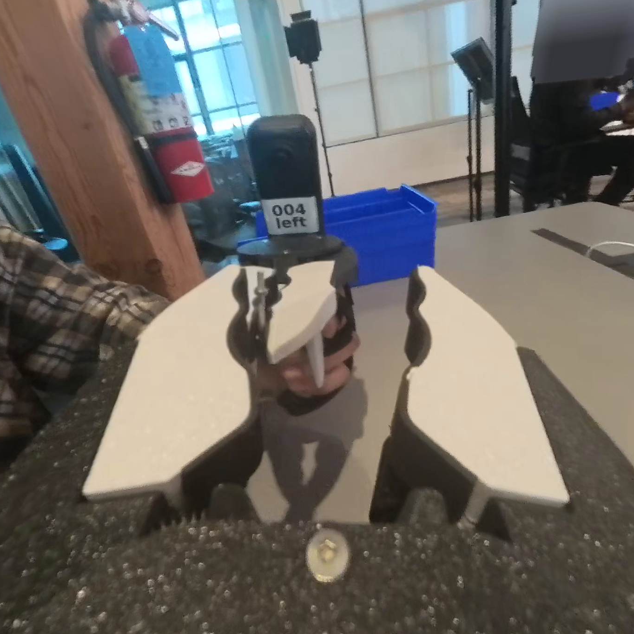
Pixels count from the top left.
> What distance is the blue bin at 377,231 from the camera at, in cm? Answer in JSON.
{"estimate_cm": 50.6}
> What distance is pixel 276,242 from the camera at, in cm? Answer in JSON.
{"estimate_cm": 26.6}
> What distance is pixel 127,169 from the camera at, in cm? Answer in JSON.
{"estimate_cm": 70.6}
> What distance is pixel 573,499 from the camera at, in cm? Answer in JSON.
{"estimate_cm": 6.0}
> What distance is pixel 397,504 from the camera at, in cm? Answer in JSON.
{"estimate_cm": 24.1}
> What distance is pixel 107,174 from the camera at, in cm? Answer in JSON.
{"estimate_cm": 70.3}
